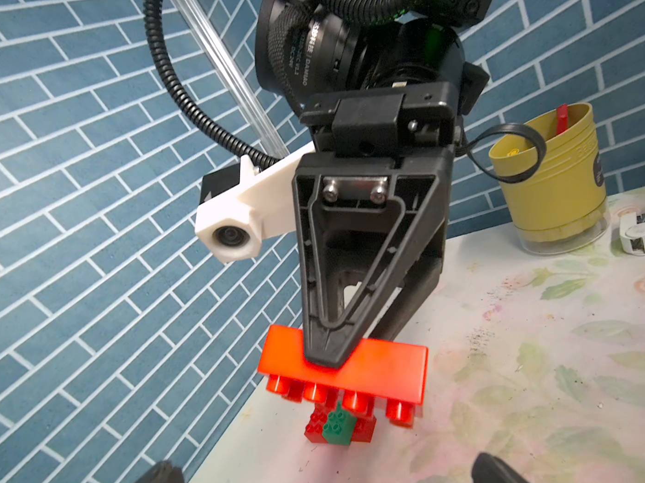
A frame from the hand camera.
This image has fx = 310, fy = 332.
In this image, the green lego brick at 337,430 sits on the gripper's right.
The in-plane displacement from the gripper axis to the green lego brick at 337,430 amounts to 1.4 cm to the right and 22.9 cm down.
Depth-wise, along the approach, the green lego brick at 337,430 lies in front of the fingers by 20.2 cm.
